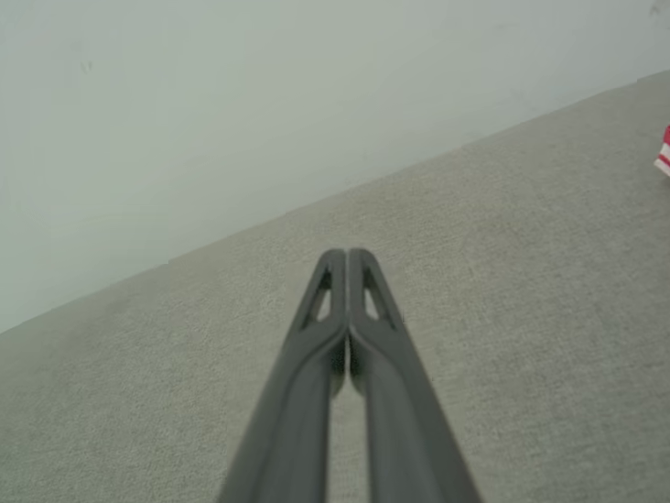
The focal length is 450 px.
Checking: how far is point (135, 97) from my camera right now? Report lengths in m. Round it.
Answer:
0.65 metres
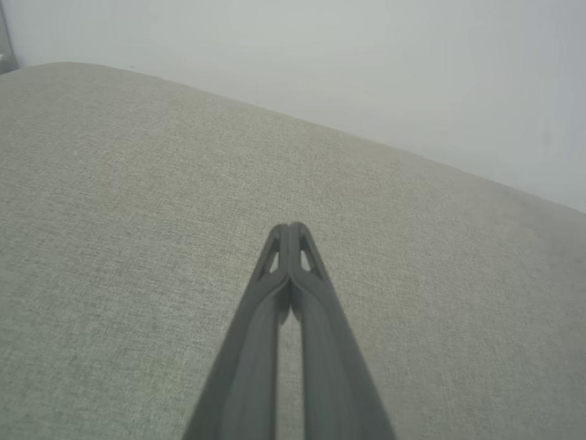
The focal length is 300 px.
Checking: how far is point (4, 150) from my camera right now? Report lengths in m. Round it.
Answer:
0.25 metres
